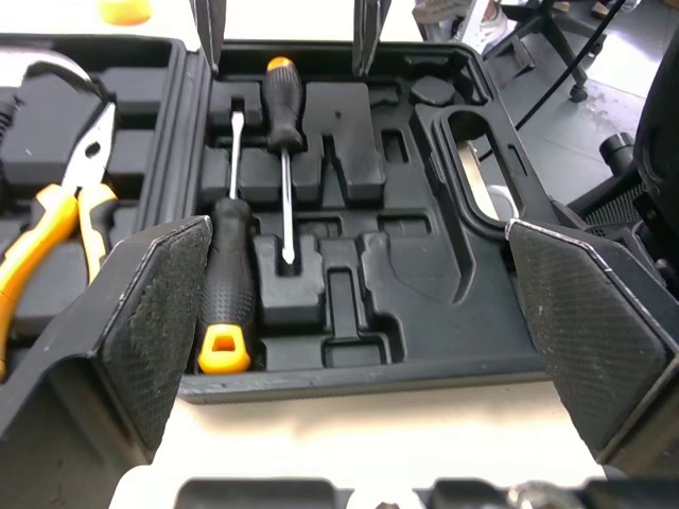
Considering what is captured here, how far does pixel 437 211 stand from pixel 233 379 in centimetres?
14.3

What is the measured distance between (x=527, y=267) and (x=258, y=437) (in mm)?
132

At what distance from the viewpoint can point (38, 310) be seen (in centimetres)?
17.0

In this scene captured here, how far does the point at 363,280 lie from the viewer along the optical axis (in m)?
0.200

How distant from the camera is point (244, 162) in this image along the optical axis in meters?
0.229

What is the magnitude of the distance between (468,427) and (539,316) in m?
0.109

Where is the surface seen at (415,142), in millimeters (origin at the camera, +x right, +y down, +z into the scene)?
(50, -70, 268)

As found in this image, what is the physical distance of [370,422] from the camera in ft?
0.578

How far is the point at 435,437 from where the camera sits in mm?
173

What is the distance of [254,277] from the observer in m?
0.195

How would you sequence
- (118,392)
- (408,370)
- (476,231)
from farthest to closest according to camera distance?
(476,231) > (408,370) > (118,392)

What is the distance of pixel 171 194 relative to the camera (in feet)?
0.656

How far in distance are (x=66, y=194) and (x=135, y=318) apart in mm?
167

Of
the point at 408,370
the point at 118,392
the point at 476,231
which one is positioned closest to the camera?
the point at 118,392

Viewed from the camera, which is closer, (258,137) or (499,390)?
(499,390)

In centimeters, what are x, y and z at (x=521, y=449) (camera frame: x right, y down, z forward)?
(7.6, 8.2, 17.1)

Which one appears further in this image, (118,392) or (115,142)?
(115,142)

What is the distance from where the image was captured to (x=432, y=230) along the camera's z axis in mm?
230

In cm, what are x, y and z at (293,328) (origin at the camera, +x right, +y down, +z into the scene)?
(-2.0, 3.5, 18.9)

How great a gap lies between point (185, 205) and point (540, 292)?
16.4 cm

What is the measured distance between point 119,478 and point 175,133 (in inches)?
7.59

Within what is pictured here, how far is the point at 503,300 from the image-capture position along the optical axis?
0.640ft

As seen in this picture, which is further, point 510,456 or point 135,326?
point 510,456
